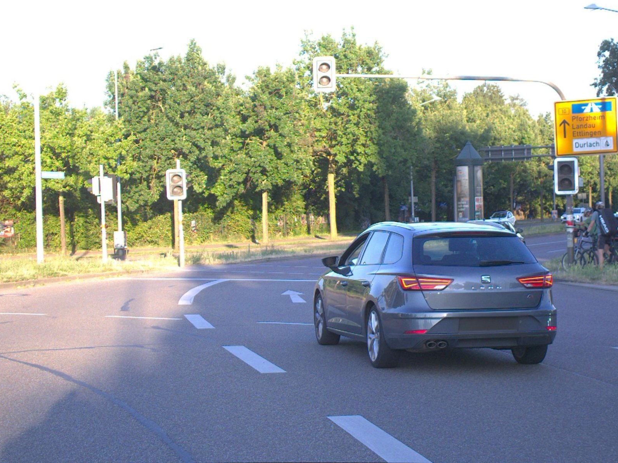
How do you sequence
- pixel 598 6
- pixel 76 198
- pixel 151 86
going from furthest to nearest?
1. pixel 151 86
2. pixel 76 198
3. pixel 598 6

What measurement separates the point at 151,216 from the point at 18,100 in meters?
15.1

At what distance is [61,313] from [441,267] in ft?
36.0

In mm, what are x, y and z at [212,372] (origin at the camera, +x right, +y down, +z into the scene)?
(-917, 1340, 12603)

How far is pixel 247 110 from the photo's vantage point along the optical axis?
69262 mm

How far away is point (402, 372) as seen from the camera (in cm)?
1244

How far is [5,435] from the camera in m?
9.12

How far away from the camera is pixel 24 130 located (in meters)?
60.7

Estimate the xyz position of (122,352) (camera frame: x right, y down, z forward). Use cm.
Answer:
(-210, 135, 1488)

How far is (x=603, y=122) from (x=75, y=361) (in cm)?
2402

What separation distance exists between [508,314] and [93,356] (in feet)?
16.0

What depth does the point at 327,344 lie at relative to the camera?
51.2 feet

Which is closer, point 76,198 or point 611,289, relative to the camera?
point 611,289

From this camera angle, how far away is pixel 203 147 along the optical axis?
68.5 meters

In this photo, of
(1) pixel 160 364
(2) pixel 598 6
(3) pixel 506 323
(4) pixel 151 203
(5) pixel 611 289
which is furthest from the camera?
(4) pixel 151 203

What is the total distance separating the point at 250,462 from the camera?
7.94 meters

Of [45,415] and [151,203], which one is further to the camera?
[151,203]

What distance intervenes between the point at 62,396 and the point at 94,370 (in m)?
1.85

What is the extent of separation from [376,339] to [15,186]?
5415 cm

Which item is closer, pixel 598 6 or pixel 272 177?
pixel 598 6

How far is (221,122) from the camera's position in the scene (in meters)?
68.6

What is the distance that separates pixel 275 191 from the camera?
3130 inches

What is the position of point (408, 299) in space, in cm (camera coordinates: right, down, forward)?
(91, 61, 1208)
